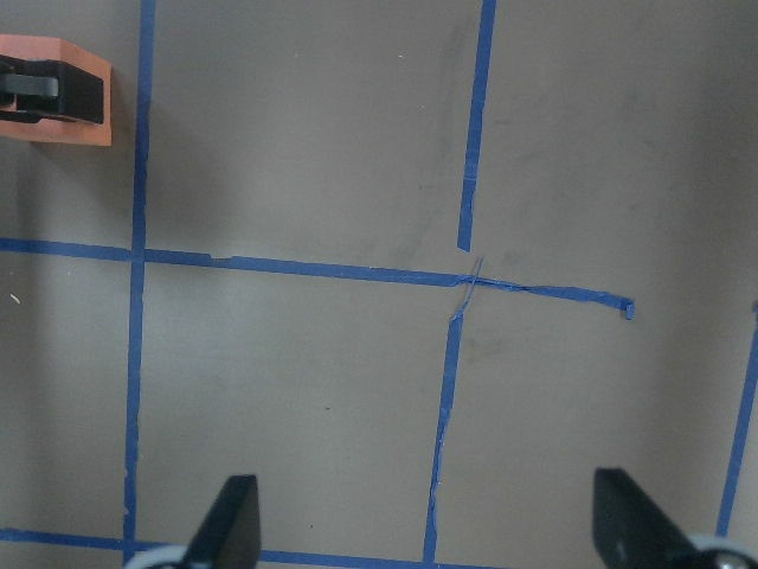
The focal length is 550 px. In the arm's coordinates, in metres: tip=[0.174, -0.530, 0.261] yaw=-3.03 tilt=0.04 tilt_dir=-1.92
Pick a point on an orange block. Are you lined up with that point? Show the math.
Orange block: pixel (14, 46)
Going straight down, the gripper lands at: (394, 337)
Gap right in the image ≈ -0.232 m
Gap up in the image ≈ 0.198 m
Image right, in the arm's axes = (cos(yaw), sin(yaw)) = (cos(-3.03), sin(-3.03)) = (-0.994, -0.111)
Image up, in the arm's axes = (-sin(yaw), cos(yaw)) = (0.111, -0.994)
Move = gap right × image right + gap up × image up = -0.232 × (-0.994, -0.111) + 0.198 × (0.111, -0.994) = (0.253, -0.171) m
Goal = tip + move = (0.174, -0.530) + (0.253, -0.171) = (0.427, -0.701) m
Length of the move = √(0.253² + (-0.171)²) = 0.305 m
Lined up (within 0.02 m)? 0.305 ≥ 0.02, so no
